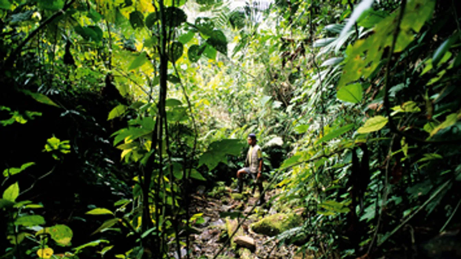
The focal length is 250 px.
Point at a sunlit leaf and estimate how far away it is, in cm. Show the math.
Location: (336, 133)
Edges: (317, 142), (353, 125)
Size in the image = √((353 - 317)² + (142 - 125)²) = 40 px
True size ≈ 20.3 cm
Depth = focal length · true size / size in the image = 250 · 20.3 / 40 = 126.9 cm
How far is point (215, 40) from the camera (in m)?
1.349
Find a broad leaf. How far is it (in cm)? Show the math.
Location: (40, 98)
Edges: (21, 90), (59, 106)
Size in the image = √((59 - 21)² + (106 - 90)²) = 41 px
True size ≈ 19.0 cm
Depth = focal length · true size / size in the image = 250 · 19.0 / 41 = 115.9 cm
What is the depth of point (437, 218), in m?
1.021
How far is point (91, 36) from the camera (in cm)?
139.9
